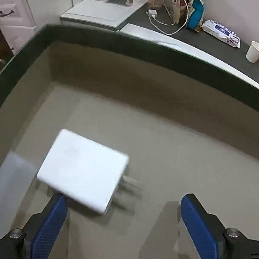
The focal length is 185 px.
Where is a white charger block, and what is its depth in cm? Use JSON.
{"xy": [83, 167], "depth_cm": 10.8}
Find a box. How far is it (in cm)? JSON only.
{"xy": [206, 76], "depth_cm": 11.3}
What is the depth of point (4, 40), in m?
1.16
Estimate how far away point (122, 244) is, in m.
0.12
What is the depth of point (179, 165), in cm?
13.6
